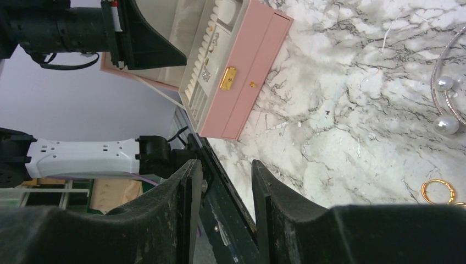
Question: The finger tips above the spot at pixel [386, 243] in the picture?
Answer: Yes.

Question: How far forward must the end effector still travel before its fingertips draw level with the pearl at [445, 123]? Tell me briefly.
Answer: Around 1.5 inches to go.

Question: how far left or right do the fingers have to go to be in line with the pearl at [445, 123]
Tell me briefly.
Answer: About 6.5 inches to the right.

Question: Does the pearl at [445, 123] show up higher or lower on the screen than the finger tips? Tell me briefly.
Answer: The pearl at [445, 123] is higher in the 2D image.

